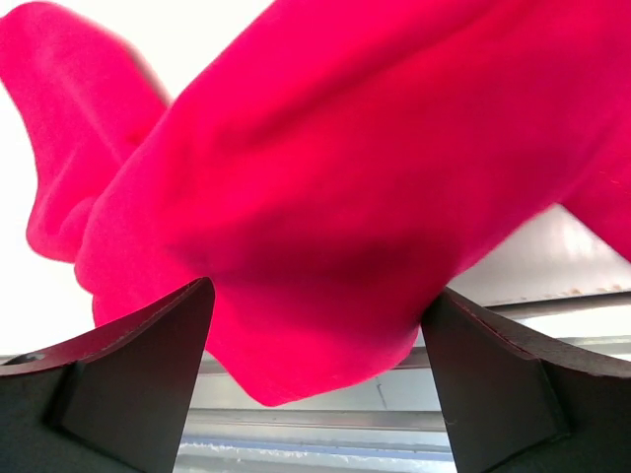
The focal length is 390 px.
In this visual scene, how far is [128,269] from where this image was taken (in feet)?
0.55

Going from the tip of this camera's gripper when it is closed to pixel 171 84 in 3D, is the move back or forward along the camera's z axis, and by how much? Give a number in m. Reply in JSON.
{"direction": "forward", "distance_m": 0.032}

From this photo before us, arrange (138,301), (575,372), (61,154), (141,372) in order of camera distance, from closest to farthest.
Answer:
(575,372)
(141,372)
(138,301)
(61,154)

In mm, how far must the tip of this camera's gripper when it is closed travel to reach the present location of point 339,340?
23

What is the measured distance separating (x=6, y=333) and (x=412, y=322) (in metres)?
0.33

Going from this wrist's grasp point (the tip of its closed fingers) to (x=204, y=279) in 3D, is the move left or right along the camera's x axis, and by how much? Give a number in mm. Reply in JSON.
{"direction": "left", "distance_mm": 41}

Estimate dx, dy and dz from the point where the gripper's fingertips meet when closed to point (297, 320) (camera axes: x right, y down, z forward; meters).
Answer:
(-0.007, 0.013, 0.002)

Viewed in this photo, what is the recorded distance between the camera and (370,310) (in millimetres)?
141

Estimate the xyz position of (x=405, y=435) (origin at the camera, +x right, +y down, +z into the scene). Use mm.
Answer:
(39, 85, 170)

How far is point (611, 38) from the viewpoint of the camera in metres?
0.10

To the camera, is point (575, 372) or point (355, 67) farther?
point (355, 67)

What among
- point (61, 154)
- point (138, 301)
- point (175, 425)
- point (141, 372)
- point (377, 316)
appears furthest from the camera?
point (61, 154)

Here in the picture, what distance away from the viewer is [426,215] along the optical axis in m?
0.12

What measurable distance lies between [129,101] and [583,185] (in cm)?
17.8

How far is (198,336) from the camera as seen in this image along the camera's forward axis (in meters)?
0.14

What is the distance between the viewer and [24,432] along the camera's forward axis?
0.06m

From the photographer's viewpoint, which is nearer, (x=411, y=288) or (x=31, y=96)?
(x=411, y=288)

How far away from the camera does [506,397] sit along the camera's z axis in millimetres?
81

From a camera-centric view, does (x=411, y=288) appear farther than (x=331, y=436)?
No

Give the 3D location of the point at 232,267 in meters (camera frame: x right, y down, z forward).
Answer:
(-0.032, 0.009, 0.146)

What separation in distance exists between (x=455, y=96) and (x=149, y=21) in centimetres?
14.9

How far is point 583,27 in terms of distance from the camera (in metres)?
0.10

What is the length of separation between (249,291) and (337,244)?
4.3 centimetres

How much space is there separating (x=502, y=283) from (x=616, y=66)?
74 mm

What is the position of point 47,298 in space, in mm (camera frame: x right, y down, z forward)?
(-189, 39, 267)

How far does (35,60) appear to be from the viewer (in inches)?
7.65

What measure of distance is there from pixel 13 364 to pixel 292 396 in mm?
124
